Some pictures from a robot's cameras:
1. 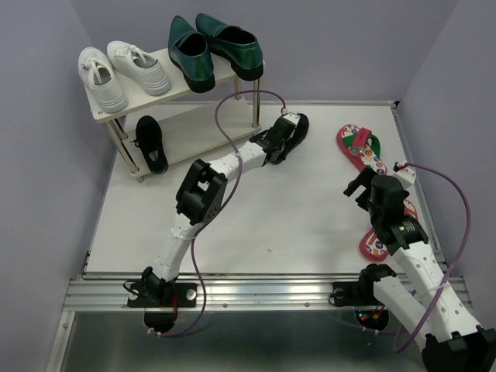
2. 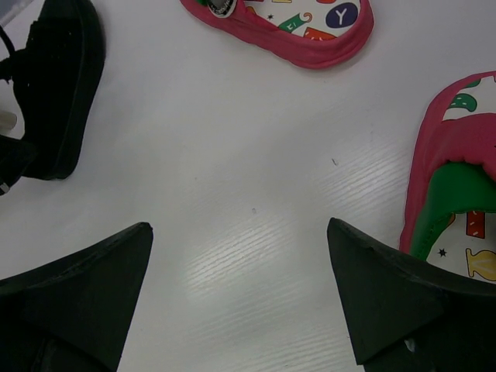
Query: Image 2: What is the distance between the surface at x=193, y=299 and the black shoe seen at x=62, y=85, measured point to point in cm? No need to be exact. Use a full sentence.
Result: The direct distance between the surface at x=193, y=299 and the black shoe seen at x=62, y=85 works out to 29 cm.
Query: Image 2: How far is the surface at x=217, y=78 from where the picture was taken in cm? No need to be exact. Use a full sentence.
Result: The distance from the camera to the surface at x=217, y=78 comes out to 34 cm.
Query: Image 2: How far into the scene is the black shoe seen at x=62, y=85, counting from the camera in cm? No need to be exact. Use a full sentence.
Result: Judging by eye, the black shoe seen at x=62, y=85 is 36 cm from the camera.
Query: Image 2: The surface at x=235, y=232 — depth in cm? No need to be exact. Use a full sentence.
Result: Seen from the camera, the surface at x=235, y=232 lies at a depth of 31 cm.
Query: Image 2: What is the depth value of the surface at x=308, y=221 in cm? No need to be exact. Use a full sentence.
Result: The range from the camera to the surface at x=308, y=221 is 29 cm.
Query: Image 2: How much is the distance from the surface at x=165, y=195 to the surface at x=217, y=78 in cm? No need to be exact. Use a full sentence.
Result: The actual distance between the surface at x=165, y=195 and the surface at x=217, y=78 is close to 14 cm.
